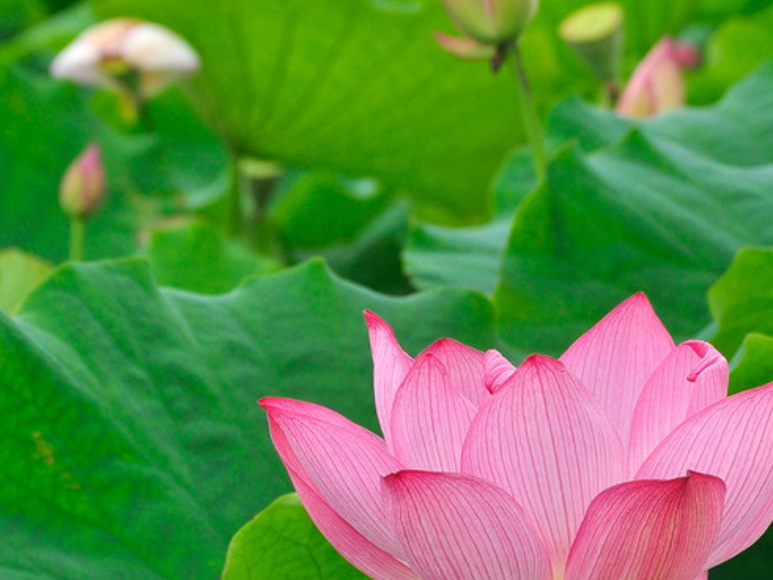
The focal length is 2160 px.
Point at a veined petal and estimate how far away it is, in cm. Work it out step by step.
Location: (545, 448)
Edges: (520, 368), (565, 558)
Apparent size = √((565 − 520)² + (558 − 368)²) = 195 px
True size ≈ 8.1 cm
Depth = focal length × true size / apparent size = 2160 × 8.1 / 195 = 89.7 cm
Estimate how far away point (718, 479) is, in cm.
87.2
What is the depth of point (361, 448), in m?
0.908
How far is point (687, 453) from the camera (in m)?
0.889
